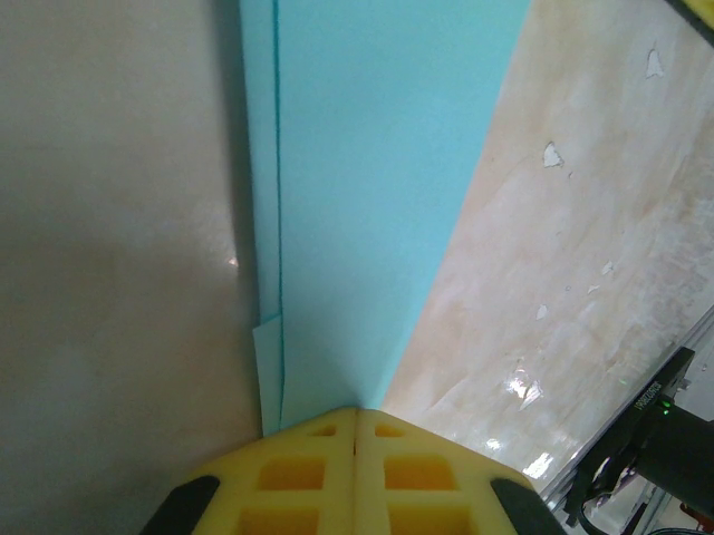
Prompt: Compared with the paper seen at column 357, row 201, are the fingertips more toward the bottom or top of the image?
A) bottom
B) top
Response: A

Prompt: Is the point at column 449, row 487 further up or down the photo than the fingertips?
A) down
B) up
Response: A

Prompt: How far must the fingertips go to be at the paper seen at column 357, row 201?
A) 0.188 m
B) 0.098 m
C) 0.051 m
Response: C

